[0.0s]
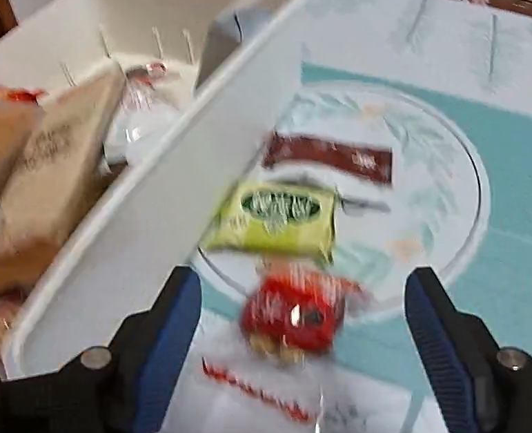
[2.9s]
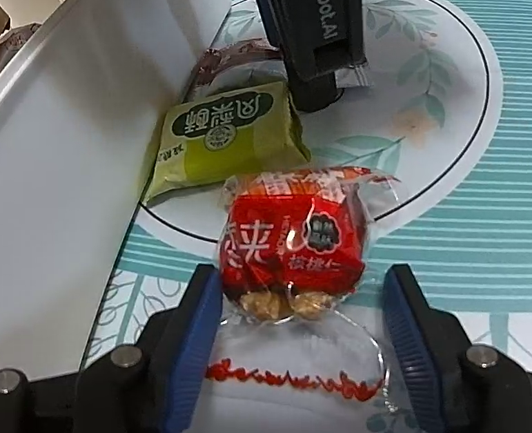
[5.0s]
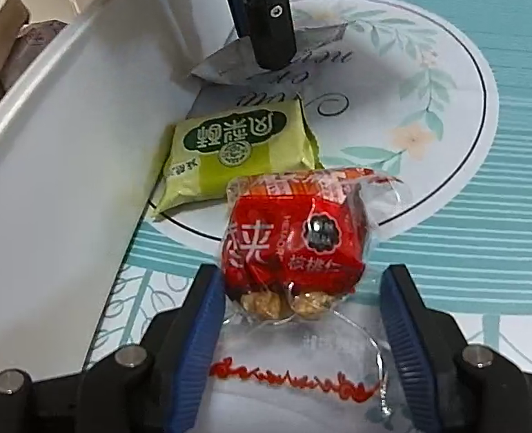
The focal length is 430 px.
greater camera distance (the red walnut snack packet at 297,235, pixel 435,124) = pixel 435,124
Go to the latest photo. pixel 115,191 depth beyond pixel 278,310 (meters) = 0.034
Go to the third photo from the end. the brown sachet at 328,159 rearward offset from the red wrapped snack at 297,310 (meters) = 0.077
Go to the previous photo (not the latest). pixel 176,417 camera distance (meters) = 0.077
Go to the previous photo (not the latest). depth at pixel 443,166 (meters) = 0.147
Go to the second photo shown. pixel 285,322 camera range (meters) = 0.133
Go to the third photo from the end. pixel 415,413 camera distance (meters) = 0.172
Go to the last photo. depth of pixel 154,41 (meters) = 0.164
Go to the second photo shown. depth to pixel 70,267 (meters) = 0.135
